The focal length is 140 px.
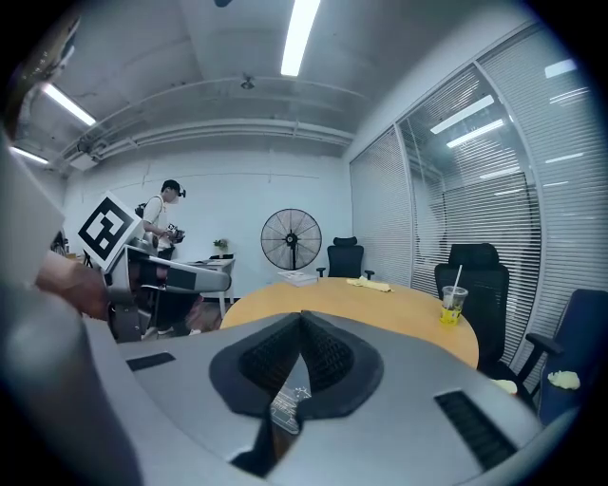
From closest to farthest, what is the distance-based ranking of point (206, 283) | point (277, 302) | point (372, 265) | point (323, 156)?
point (206, 283), point (277, 302), point (372, 265), point (323, 156)

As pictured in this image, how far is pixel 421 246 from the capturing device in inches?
44.14

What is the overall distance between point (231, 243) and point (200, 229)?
1.846ft

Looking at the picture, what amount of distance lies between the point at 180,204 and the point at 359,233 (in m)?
2.930

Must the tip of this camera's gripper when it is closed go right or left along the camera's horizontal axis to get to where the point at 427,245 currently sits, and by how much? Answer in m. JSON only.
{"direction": "right", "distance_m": 1.134}

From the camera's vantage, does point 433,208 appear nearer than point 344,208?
Yes

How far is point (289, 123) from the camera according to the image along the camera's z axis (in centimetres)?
178.5

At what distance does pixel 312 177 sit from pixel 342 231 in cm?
107.4

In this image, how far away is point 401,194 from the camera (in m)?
1.303

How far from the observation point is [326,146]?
2506 mm

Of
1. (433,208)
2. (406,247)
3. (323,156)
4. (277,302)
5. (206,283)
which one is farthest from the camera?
(323,156)

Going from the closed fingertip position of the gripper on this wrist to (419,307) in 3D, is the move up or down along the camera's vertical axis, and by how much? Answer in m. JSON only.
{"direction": "down", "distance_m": 0.243}

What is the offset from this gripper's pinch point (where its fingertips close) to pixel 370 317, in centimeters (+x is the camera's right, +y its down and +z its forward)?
(26.1, 24.0, 36.2)

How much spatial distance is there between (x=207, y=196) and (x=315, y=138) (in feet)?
6.672

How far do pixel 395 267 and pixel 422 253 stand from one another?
34.0cm

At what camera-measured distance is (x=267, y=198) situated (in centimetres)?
224.6

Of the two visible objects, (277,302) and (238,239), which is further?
(238,239)

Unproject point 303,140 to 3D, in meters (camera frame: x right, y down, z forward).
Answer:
(0.007, -1.902, 2.414)

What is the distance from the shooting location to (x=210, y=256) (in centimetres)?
203.0

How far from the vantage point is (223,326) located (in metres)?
0.399

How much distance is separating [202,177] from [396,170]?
281.8 centimetres

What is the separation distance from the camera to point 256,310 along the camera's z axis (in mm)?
533

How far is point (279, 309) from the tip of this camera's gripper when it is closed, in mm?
512

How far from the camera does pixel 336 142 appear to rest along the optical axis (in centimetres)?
221.7

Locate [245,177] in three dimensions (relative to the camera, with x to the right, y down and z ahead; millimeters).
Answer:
(-954, -1021, 2174)

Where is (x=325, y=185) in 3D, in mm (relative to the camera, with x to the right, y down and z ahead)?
(394, -957, 2432)
